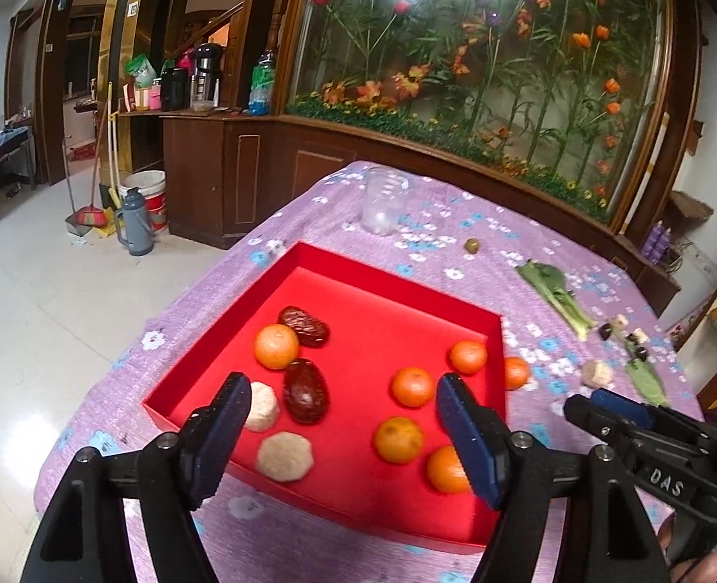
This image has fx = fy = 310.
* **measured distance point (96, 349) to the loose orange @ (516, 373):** 138.6 cm
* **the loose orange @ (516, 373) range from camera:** 25.5 cm
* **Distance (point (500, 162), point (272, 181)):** 111.5 cm
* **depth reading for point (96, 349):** 91.2 cm
